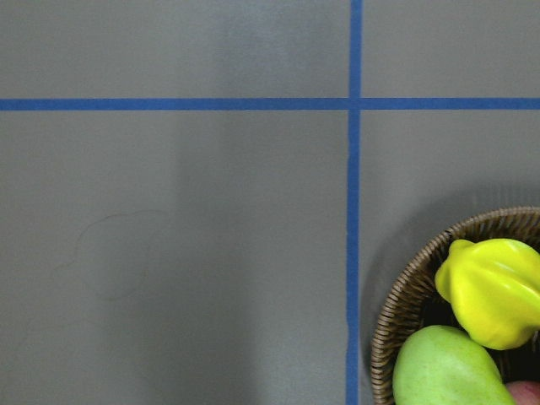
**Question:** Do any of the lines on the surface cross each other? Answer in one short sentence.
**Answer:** Yes, two of the lines cross.

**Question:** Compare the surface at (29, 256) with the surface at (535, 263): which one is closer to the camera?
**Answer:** The surface at (535, 263).

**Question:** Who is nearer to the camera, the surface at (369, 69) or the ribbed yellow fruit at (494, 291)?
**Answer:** The ribbed yellow fruit at (494, 291).

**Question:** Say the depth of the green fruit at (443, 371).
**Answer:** 0.248 metres.

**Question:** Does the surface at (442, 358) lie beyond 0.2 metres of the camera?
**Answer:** Yes.

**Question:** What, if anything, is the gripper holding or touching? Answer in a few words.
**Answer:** Nothing visible

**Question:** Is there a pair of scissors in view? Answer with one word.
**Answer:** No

